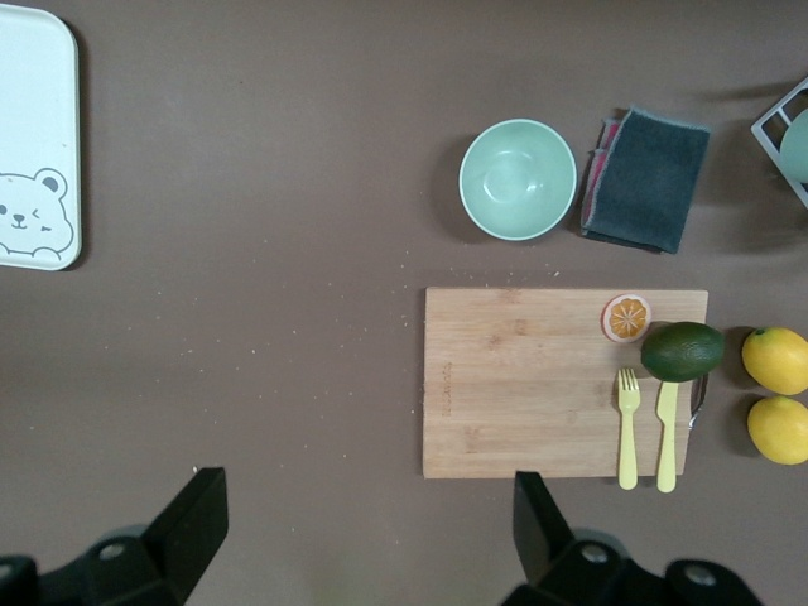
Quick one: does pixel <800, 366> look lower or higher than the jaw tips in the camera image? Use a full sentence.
In the camera image, pixel <800, 366> appears higher than the jaw tips.
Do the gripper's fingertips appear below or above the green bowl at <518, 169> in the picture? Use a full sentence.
In the picture, the gripper's fingertips are below the green bowl at <518, 169>.
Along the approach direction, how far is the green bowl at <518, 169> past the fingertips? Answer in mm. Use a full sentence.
Looking down the gripper's axis, the fingertips are behind the green bowl at <518, 169> by 383 millimeters.
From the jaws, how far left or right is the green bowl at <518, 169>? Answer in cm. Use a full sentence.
The arm's lateral step to align the jaws with the green bowl at <518, 169> is 13.4 centimeters to the right.
